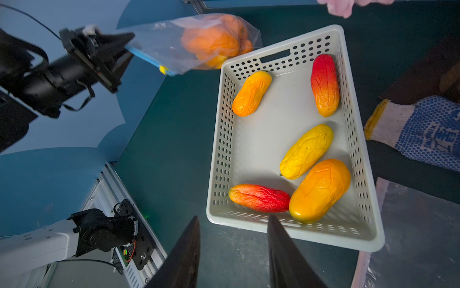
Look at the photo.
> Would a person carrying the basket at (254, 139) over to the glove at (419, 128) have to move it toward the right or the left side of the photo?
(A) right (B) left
(A) right
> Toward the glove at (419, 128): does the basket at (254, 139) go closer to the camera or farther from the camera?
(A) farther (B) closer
(B) closer
